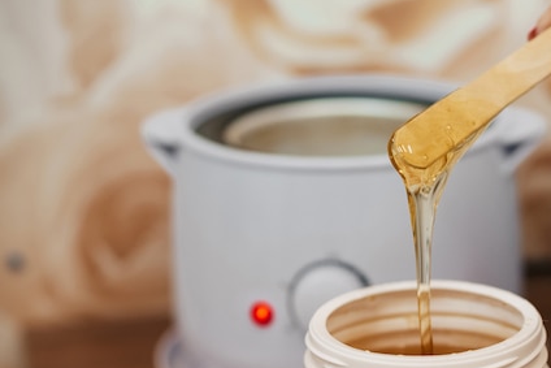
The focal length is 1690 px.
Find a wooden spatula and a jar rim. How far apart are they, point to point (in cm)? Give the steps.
Wooden spatula: pixel (487, 96), depth ≈ 63.1 cm
Jar rim: pixel (438, 367), depth ≈ 57.1 cm
Difference across the image ≈ 9.9 cm
Depth difference = 63.1 - 57.1 = 6.0 cm
Straight-line distance = sqrt(difference across the image^2 + depth difference^2) = sqrt(9.9^2 + 6.0^2) = 11.6 cm
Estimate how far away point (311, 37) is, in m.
0.897
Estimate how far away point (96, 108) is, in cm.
88.1
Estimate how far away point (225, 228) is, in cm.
73.7
